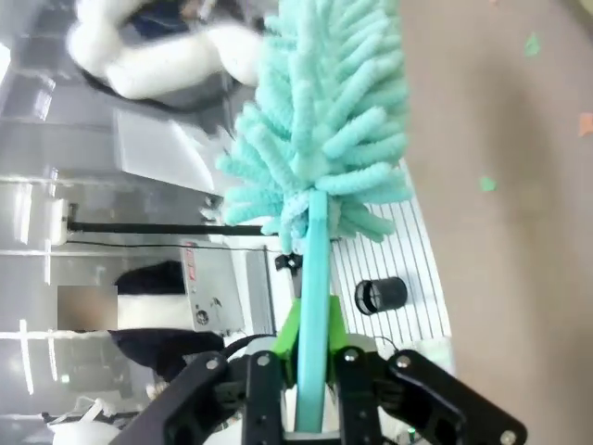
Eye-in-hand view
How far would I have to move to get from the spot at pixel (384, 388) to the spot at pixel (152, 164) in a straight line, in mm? Estimated: 849 millimeters.
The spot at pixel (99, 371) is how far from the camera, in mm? 1980 millimeters, roughly.
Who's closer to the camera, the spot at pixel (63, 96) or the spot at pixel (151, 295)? The spot at pixel (151, 295) is the nearer one.
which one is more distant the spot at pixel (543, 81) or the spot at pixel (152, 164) The spot at pixel (152, 164) is further away.
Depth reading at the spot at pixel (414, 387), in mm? It's roughly 85 millimeters from the lens.
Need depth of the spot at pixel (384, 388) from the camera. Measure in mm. Maybe 92 millimeters.
